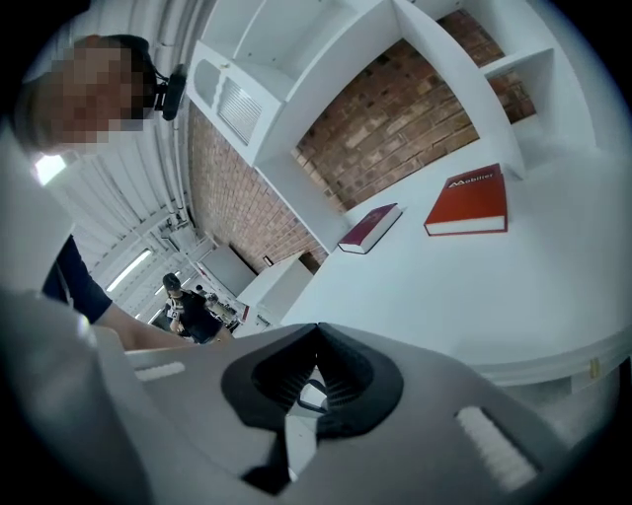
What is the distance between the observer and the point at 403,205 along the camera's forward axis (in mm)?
507

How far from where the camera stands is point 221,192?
55.28 inches

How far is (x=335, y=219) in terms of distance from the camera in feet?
2.393

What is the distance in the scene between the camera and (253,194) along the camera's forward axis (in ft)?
3.756

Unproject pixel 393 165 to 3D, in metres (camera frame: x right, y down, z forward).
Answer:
(0.319, -0.369, 0.542)

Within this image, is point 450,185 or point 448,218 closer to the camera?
point 448,218

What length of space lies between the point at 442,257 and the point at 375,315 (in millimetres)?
171

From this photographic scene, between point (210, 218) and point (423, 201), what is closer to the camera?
point (423, 201)

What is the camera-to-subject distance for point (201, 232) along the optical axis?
3074mm

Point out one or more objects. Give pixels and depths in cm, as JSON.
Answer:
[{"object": "dark red book", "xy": [371, 228], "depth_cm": 45.4}]

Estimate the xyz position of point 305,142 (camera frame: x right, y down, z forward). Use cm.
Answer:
(-6.5, -55.8, 65.8)

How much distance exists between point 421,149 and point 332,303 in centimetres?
64.9

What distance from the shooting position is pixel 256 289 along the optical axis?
4.288 ft

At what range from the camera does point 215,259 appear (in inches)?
81.88

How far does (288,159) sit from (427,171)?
0.600 meters

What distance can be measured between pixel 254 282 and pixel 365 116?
1.862 m

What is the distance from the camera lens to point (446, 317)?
0.541ft

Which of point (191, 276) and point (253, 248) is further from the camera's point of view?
point (191, 276)
